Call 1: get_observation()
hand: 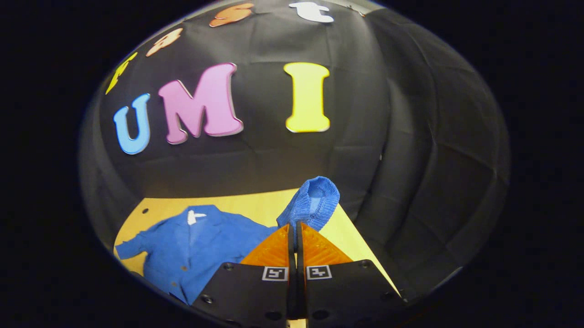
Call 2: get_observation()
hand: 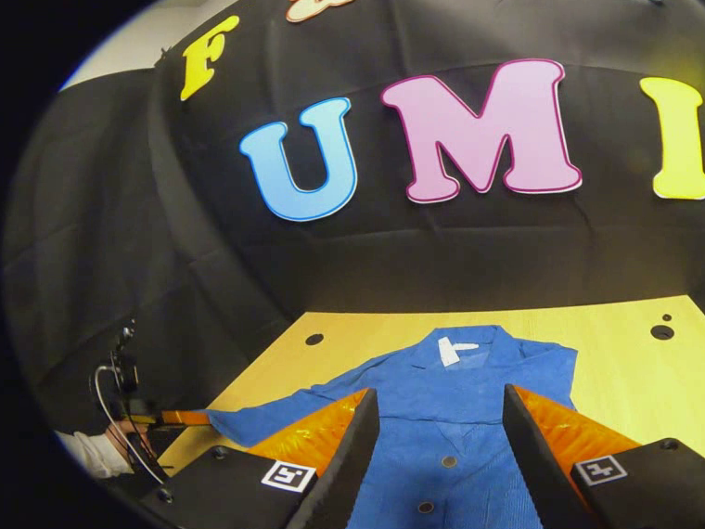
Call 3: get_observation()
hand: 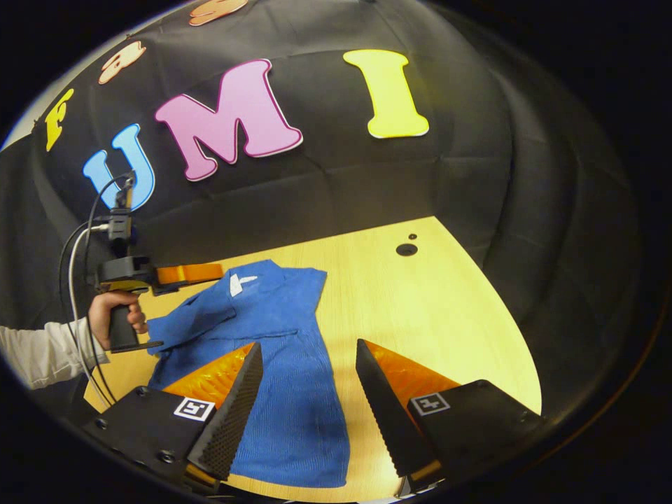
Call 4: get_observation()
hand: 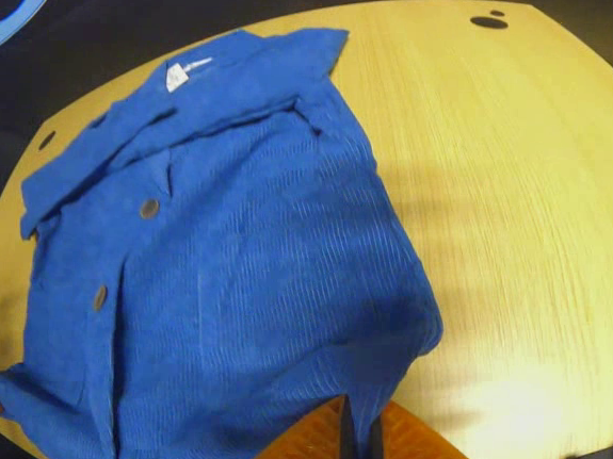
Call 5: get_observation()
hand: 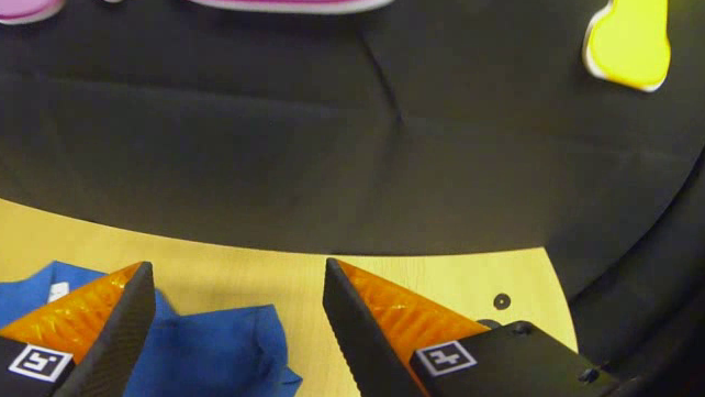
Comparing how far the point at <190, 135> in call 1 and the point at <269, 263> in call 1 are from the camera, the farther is the point at <190, 135> in call 1.
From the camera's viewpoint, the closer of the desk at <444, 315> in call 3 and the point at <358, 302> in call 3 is the desk at <444, 315> in call 3.
